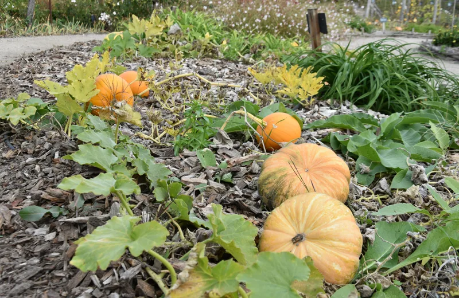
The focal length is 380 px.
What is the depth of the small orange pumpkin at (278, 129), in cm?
240.2
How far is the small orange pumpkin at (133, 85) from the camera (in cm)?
286.3
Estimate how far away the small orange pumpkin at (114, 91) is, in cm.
239.6
